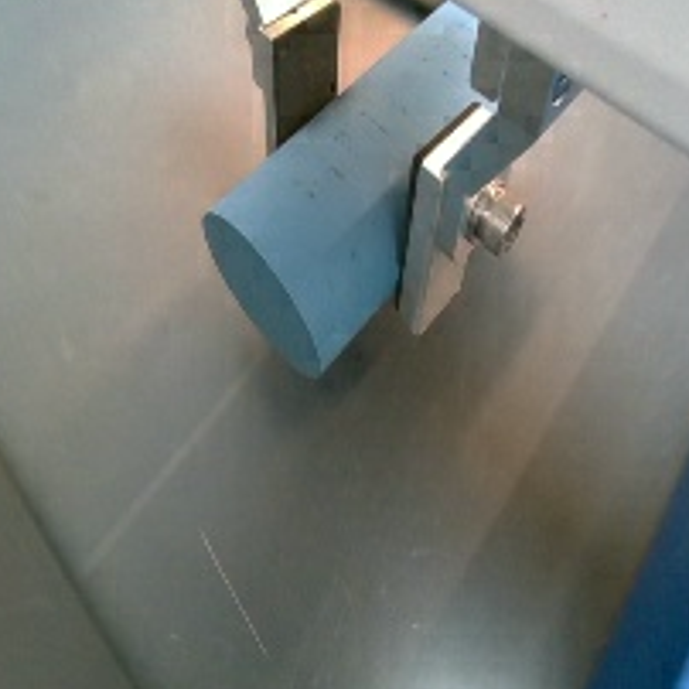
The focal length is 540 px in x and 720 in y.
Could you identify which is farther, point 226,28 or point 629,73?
point 226,28

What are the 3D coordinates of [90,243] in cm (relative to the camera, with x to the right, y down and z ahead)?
(-8.7, -2.6, 17.9)

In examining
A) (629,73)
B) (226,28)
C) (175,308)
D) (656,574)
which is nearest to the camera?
(629,73)

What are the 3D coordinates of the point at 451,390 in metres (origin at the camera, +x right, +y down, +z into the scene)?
(0.031, 0.010, 0.156)

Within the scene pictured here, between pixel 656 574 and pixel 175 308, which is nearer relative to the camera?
pixel 656 574

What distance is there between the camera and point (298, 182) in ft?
0.434

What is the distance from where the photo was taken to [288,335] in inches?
5.41

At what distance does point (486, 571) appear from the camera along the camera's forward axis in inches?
5.26

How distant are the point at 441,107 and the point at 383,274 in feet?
0.129

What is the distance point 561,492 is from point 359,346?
6.3 cm

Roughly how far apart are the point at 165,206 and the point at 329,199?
0.272ft

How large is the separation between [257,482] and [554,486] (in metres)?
0.079

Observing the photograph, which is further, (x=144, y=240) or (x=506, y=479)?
(x=144, y=240)

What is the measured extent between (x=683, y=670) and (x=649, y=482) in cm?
7.0

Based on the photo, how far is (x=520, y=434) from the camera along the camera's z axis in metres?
0.150

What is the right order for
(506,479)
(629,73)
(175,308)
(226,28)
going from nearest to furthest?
(629,73) < (506,479) < (175,308) < (226,28)

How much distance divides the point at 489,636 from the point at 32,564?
107 mm

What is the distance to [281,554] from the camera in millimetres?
135

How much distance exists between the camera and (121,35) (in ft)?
0.763

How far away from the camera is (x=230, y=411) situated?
0.152 meters

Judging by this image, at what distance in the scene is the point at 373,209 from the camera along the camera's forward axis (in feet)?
0.434

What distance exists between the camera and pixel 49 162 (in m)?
0.197

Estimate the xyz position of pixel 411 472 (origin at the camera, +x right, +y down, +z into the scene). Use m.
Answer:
(0.018, 0.026, 0.145)
